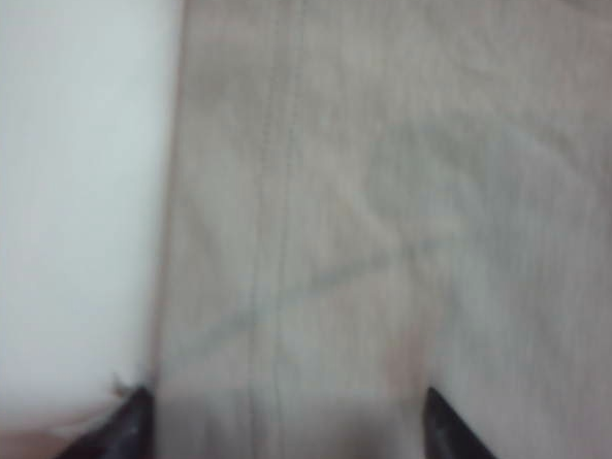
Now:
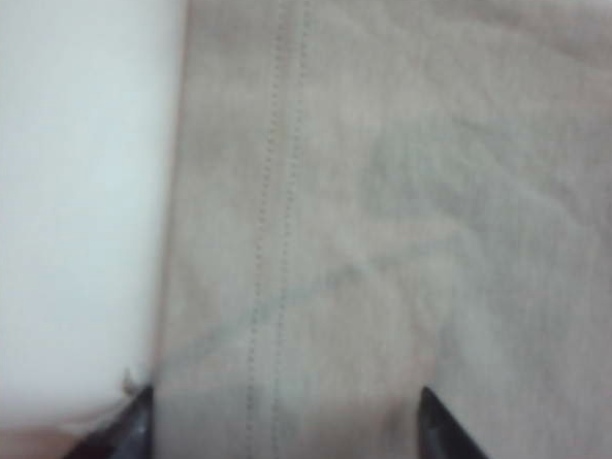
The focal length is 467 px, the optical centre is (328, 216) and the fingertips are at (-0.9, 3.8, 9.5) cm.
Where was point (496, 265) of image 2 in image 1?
[495, 217]
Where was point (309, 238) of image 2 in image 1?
[310, 183]
